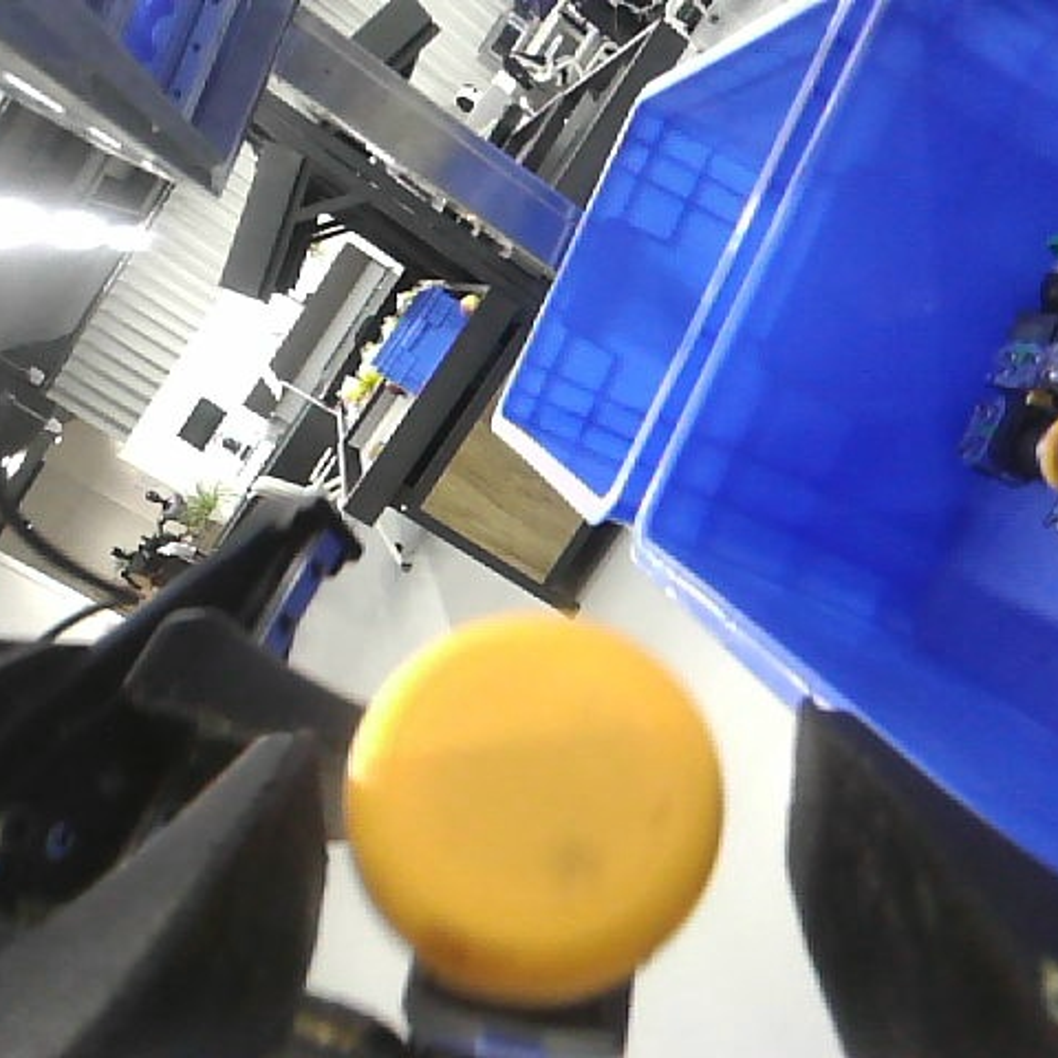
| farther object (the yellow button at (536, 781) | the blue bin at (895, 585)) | the blue bin |
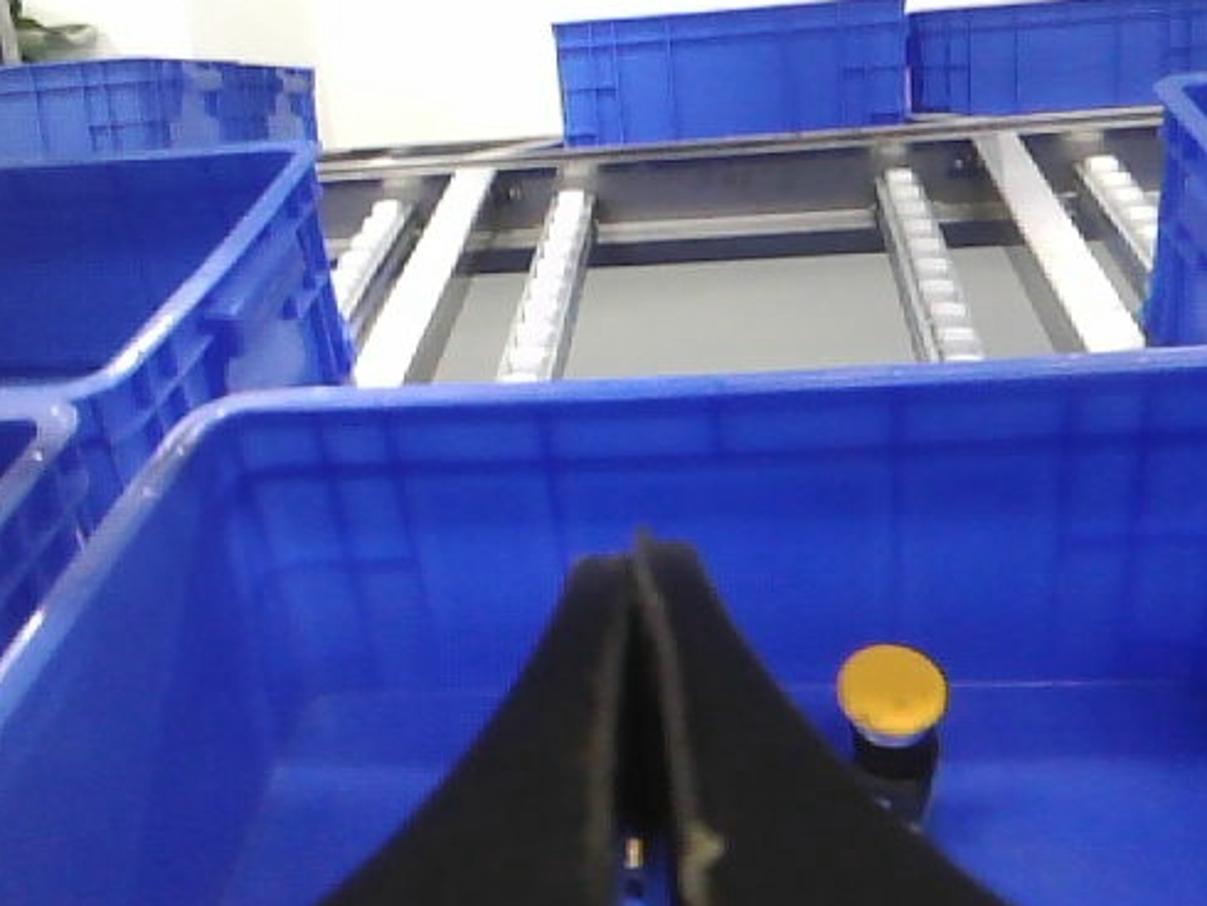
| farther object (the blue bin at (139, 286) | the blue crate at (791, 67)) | the blue crate |
